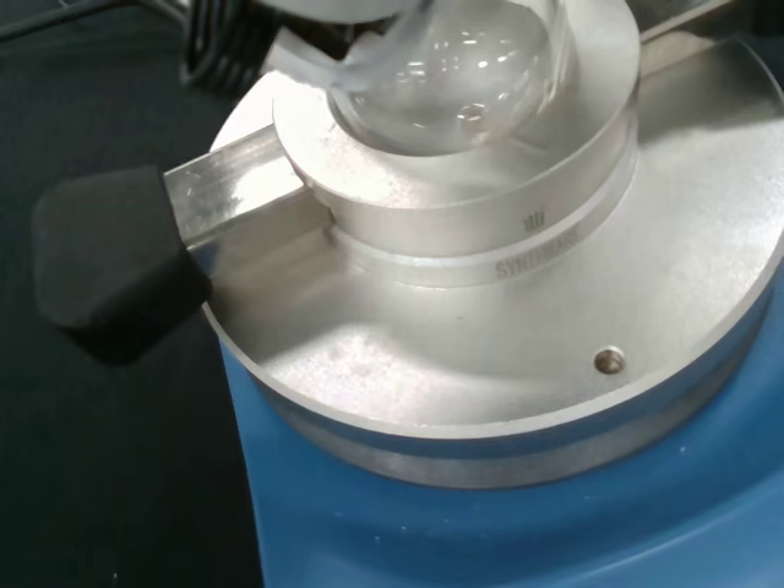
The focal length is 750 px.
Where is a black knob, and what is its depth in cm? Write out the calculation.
Position in the image: (112, 262)
Edges: (36, 298), (179, 235)
Apparent size = sqrt((179 - 36)^2 + (298 - 235)^2) = 156 px
Actual size: about 3.0 cm
Distance from the camera = focal length * actual size / apparent size = 750 * 3.0 / 156 = 14.4 cm
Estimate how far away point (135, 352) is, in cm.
15.8
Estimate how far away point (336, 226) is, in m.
0.165
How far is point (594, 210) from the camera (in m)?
0.156
